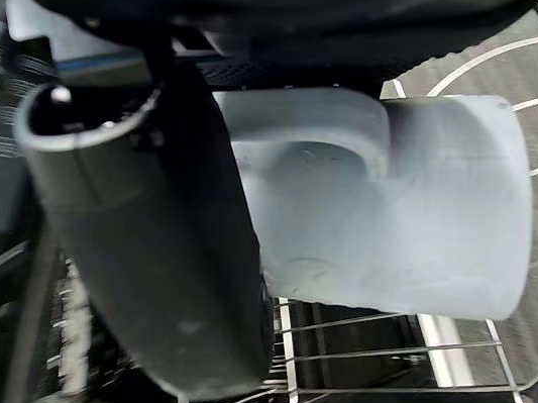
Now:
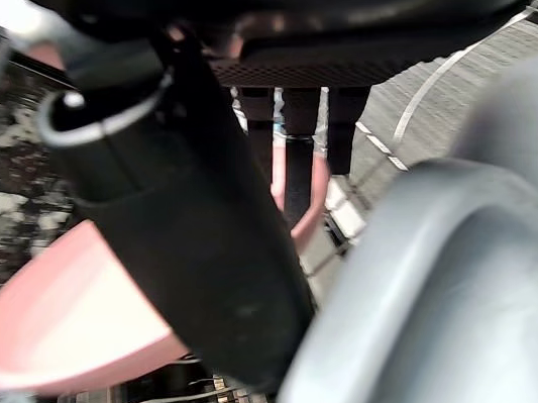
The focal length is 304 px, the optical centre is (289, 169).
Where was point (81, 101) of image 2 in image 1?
on the gripper
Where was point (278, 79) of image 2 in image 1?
on the gripper
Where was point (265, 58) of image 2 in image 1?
on the gripper
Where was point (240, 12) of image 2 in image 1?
on the gripper
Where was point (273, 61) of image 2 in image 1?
on the gripper
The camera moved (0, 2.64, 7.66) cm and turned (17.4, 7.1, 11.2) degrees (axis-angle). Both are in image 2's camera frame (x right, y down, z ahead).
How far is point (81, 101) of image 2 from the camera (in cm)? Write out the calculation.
In image 1: it moves with the camera, so can't triangulate
Estimated depth ≈ 5.3 cm
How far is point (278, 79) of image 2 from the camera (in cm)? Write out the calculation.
In image 1: it moves with the camera, so can't triangulate
Estimated depth ≈ 8.1 cm
